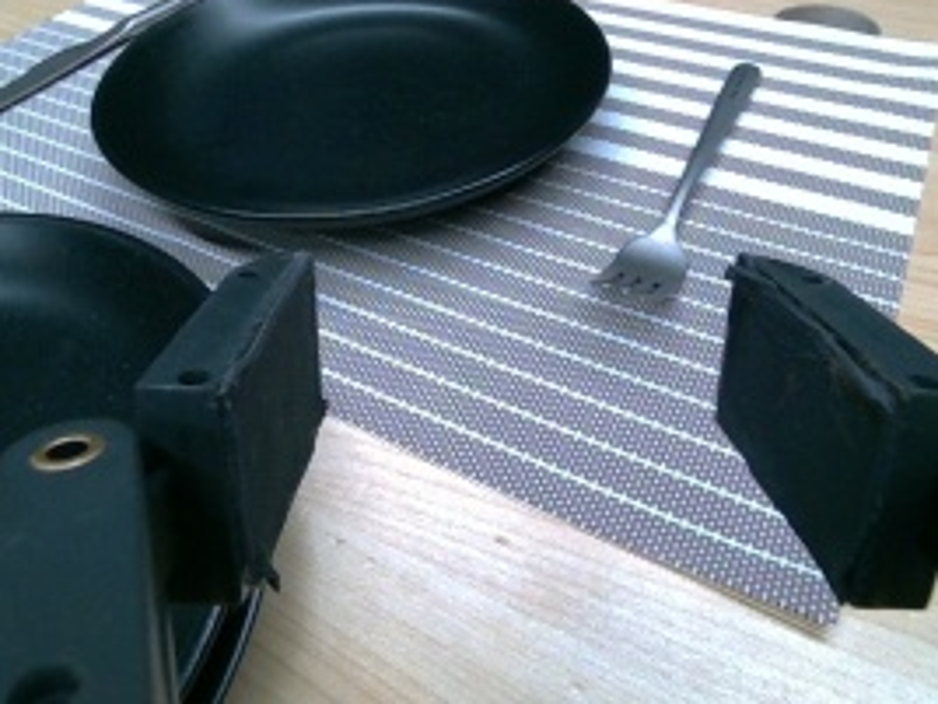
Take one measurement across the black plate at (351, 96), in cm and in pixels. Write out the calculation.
Physical size ≈ 20.1 cm
Edge pixels: (91, 116), (608, 73)
Size in pixels = √((608 − 91)² + (116 − 73)²) = 519 px
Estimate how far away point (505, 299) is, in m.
0.248
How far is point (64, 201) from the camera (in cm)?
30.1
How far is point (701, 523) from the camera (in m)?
0.188
